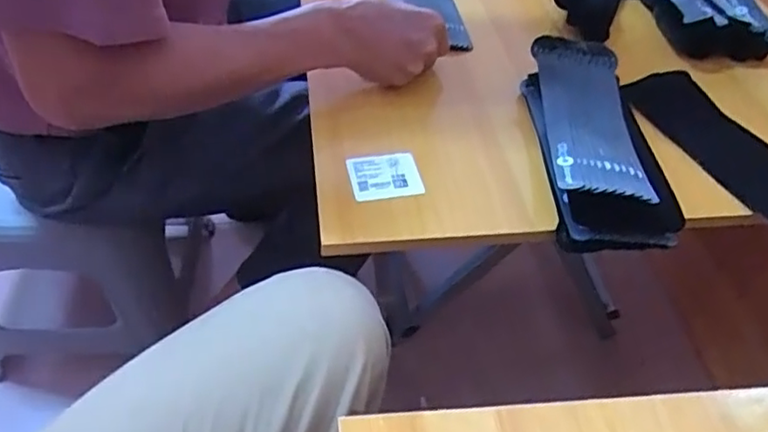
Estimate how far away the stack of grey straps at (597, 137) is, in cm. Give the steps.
Edges: (572, 39), (627, 249)
True size ≈ 19.3 cm
Size in pixels = √((627 − 572)² + (249 − 39)²) = 217 px
Focal length ≈ 620 px
Distance from the camera = focal length × true size ÷ size in pixels = 620 × 19.3 ÷ 217 = 55.1 cm
